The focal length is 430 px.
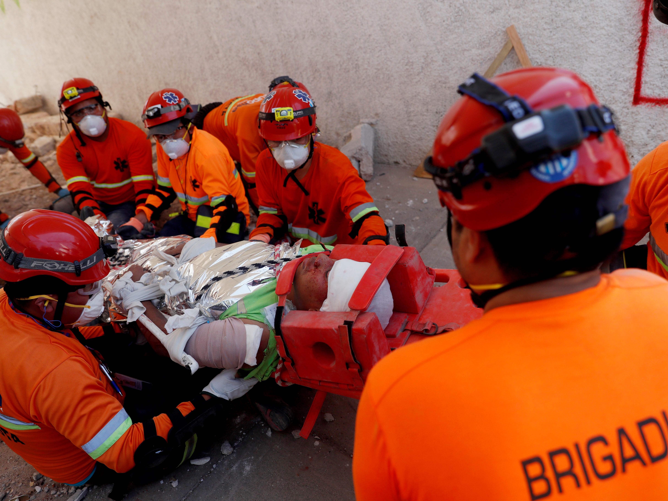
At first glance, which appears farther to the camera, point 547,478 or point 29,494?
point 29,494

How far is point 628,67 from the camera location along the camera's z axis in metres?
3.79

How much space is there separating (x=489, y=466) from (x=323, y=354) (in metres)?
1.23

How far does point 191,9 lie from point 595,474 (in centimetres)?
723

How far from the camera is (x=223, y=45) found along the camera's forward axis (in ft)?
20.4

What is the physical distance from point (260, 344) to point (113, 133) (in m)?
3.85

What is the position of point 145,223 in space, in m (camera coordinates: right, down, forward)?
(-1.99, -0.28, 4.45)

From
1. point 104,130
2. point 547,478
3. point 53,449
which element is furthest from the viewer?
point 104,130

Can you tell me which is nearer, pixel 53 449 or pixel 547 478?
pixel 547 478

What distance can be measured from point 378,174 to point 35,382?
4334 millimetres

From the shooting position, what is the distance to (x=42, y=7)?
323 inches

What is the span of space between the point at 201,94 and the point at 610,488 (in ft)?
24.2

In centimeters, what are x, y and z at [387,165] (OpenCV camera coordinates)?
(70, -112, 561)

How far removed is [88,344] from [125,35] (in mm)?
6797

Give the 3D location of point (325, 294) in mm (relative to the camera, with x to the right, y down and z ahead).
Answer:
(-42, 215, 2089)

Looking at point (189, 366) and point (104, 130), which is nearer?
point (189, 366)

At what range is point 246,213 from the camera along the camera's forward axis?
14.1 ft

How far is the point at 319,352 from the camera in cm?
187

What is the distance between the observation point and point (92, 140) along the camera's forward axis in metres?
4.72

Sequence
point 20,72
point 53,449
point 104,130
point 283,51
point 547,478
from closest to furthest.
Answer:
point 547,478 → point 53,449 → point 104,130 → point 283,51 → point 20,72

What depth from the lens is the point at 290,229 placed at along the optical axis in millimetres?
3624

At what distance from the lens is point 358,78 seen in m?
5.30

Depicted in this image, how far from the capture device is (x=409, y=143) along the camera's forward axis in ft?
17.4
